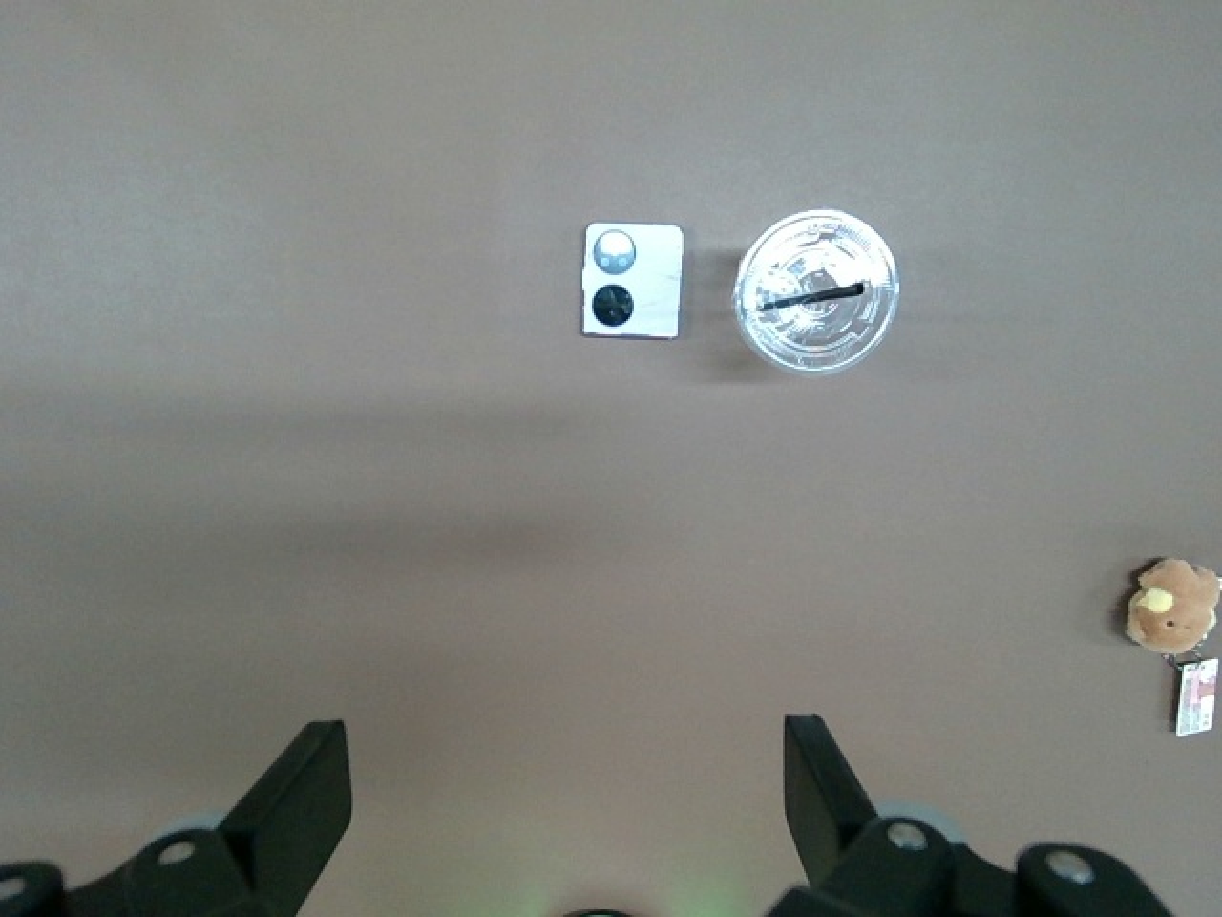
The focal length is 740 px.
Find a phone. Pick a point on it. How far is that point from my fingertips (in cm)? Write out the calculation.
Where the fingertips would meet: at (567, 730), depth ~ 16.4 cm
Phone: at (631, 281), depth ~ 57.3 cm
Ahead = object depth - fingertip depth = 57.3 - 16.4 = 40.9 cm
Right of the fingertips ~ 2.3 cm
Down from the fingertips ~ -19.9 cm
Total distance = sqrt(ahead**2 + right**2 + down**2) = sqrt(40.9**2 + 2.3**2 + (-19.9)**2) = 45.5 cm
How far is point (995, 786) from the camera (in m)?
0.66
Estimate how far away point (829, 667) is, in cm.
63.9
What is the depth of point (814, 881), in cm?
12.1
